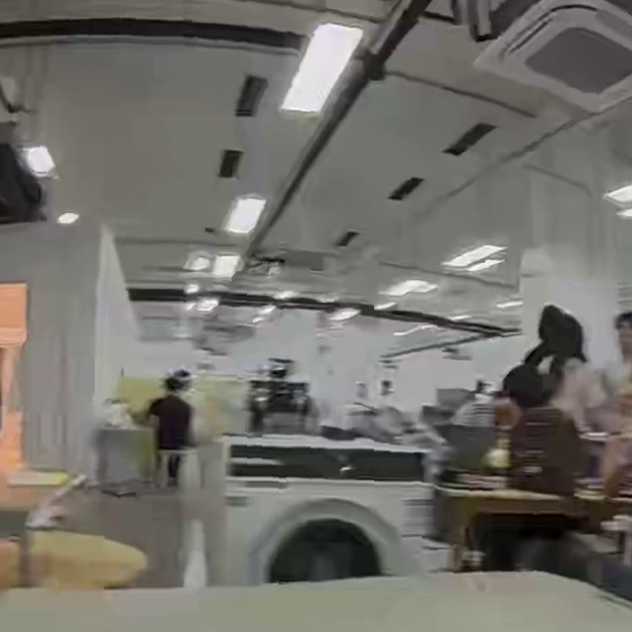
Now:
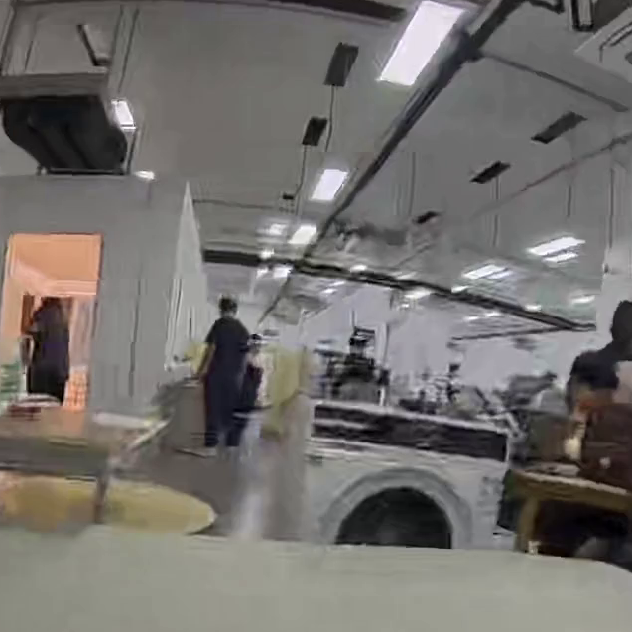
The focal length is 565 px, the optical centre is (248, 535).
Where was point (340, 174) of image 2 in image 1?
[258, 203]
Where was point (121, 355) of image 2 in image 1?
[52, 402]
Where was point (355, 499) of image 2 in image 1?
[280, 535]
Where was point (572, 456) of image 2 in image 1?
[499, 467]
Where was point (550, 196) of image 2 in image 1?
[466, 207]
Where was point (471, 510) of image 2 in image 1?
[398, 533]
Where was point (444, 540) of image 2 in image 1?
[374, 566]
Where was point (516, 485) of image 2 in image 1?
[444, 503]
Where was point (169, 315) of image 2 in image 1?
[95, 358]
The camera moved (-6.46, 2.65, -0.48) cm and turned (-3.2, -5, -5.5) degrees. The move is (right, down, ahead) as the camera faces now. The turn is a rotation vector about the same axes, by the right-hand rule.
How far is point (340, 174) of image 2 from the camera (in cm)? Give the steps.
Same point in image 1: (258, 203)
Lens distortion: too large to triangulate
Depth by eye ≈ 565.2 cm
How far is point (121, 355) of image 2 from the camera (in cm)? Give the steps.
Same point in image 1: (52, 402)
Lens distortion: too large to triangulate
Depth by eye ≈ 584.5 cm
